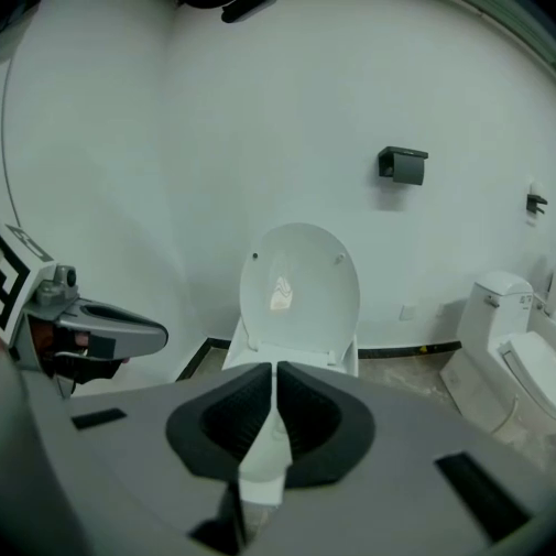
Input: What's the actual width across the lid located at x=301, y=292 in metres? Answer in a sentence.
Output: The lid located at x=301, y=292 is approximately 0.350 m in width.
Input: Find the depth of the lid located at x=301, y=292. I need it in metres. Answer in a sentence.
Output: The camera's distance to the lid located at x=301, y=292 comes out to 0.480 m.
